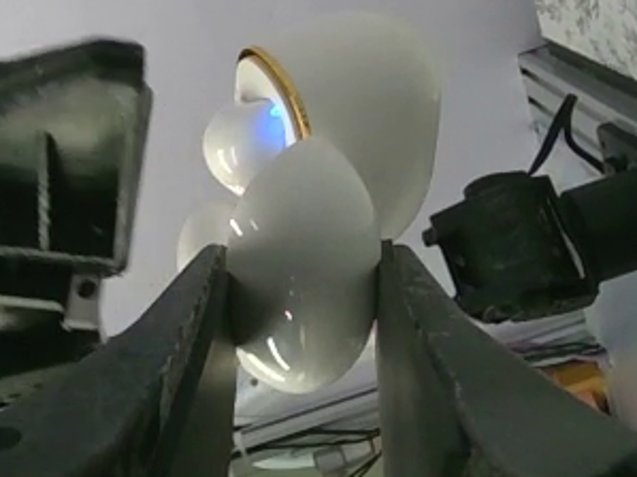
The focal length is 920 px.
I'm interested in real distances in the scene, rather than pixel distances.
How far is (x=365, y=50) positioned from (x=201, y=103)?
73.0cm

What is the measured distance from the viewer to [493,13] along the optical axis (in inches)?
33.50

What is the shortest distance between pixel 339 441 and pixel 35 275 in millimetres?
742

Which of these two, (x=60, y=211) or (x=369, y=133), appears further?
(x=60, y=211)

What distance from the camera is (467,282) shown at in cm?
56.8

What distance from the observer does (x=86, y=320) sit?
0.29 m

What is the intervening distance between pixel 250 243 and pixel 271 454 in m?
0.89

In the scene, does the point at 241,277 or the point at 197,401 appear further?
the point at 241,277

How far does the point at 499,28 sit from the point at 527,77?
5.3cm

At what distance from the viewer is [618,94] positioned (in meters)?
0.63

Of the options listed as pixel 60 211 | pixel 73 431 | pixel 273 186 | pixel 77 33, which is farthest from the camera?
pixel 77 33

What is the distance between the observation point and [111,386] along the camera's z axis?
88 mm

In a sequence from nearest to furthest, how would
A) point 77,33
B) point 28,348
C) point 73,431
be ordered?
point 73,431 → point 28,348 → point 77,33

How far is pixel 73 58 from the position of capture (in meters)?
0.21

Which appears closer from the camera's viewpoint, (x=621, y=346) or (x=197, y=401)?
(x=197, y=401)

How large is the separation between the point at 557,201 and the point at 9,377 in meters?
0.35

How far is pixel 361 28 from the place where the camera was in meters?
0.14

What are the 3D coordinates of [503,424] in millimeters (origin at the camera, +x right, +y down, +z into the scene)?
(15, 15, 76)

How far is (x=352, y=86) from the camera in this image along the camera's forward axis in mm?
138

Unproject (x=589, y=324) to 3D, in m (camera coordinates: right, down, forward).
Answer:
(0.269, 0.084, 0.930)

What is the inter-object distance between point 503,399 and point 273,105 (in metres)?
0.07

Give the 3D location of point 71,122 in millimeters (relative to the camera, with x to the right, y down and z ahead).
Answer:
(-61, -29, 225)

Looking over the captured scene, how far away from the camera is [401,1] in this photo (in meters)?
0.84
